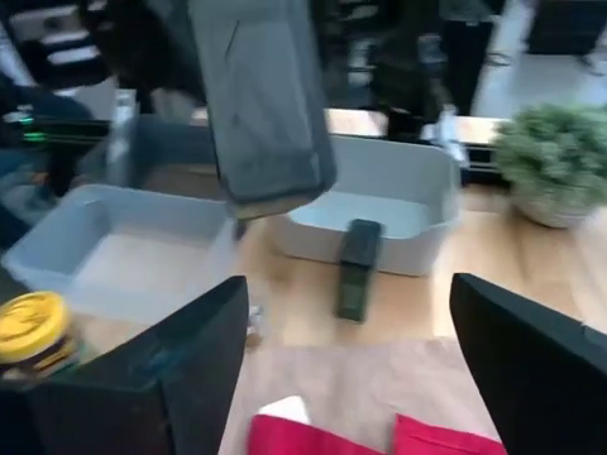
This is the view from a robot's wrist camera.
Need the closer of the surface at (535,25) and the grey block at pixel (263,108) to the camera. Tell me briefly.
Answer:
The grey block at pixel (263,108).
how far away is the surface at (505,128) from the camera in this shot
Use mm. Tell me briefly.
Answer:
It's 486 mm away.
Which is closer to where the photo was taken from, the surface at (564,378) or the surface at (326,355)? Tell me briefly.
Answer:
The surface at (564,378) is the nearer one.
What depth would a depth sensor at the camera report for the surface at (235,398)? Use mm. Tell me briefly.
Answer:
338 mm, roughly.
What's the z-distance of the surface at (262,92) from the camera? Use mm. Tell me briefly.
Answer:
It's 104 mm away.
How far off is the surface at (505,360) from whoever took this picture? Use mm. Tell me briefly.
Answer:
About 81 mm from the camera.
